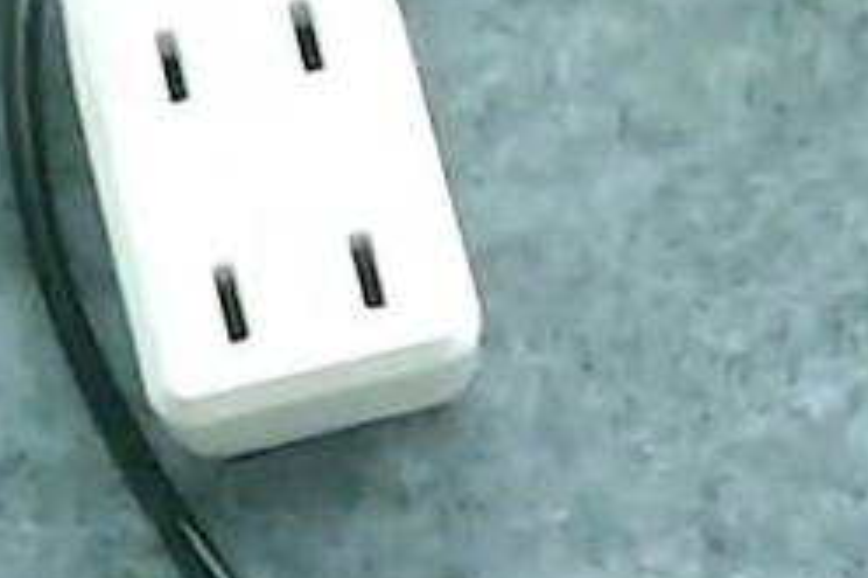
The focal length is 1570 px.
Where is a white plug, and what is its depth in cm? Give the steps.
Pixel: (250, 99)
Edges: (92, 171), (422, 92)
Apparent size = √((422 − 92)² + (171 − 92)²) = 339 px
True size ≈ 3.0 cm
Distance = focal length × true size / apparent size = 1570 × 3.0 / 339 = 13.9 cm
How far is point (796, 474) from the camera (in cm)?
15.3
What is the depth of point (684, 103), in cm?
15.8
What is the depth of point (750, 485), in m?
0.152
